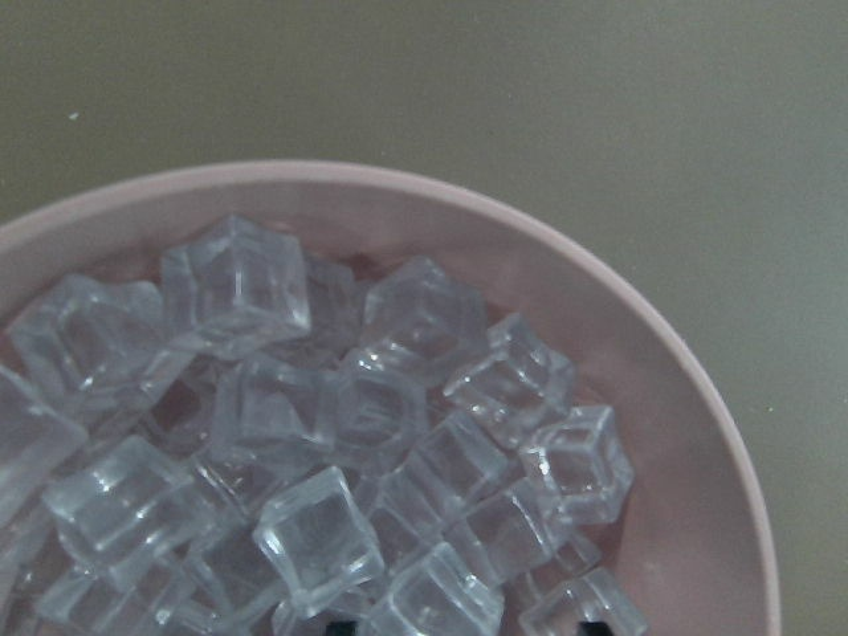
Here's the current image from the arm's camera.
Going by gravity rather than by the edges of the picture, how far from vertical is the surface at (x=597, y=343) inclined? 16 deg.
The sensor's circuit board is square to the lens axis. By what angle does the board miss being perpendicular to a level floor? 73 deg.
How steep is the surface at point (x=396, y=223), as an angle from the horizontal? 78 deg.
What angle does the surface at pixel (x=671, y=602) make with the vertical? 13 deg.
